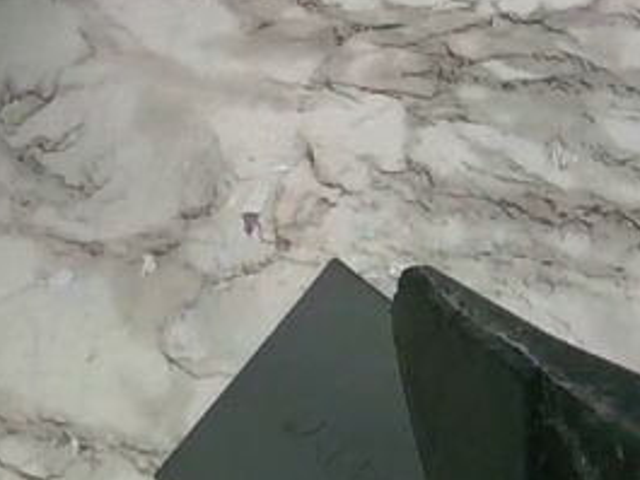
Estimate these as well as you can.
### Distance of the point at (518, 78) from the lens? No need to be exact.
0.36 metres

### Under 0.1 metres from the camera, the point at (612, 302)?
no

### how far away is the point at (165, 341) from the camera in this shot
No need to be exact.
0.37 metres

